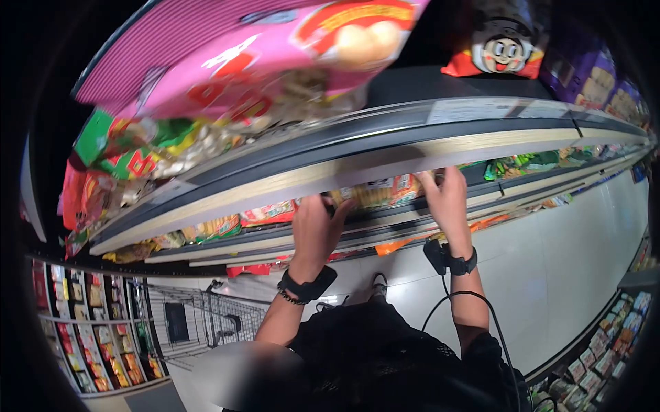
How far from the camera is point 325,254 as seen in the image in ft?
1.076

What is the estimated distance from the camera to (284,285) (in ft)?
1.063

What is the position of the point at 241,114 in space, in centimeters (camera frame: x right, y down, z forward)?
(-5.4, -5.0, 9.5)

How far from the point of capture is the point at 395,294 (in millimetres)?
1435

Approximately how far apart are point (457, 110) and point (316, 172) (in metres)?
0.130

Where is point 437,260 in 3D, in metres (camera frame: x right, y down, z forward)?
(0.170, 0.092, 0.349)

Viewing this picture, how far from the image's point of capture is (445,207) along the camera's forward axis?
0.293 meters

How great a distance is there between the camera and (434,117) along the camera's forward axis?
15.1cm

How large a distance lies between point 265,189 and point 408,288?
5.478 feet

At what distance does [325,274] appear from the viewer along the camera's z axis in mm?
367

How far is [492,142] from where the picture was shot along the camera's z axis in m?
0.151

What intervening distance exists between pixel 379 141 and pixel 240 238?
41.8cm

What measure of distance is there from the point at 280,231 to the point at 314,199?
181 millimetres

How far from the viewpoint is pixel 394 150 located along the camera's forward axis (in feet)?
0.535

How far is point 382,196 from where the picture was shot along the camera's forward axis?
14.49 inches

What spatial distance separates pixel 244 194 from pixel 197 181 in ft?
0.243

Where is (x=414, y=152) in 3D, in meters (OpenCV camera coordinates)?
(0.058, -0.047, 0.162)
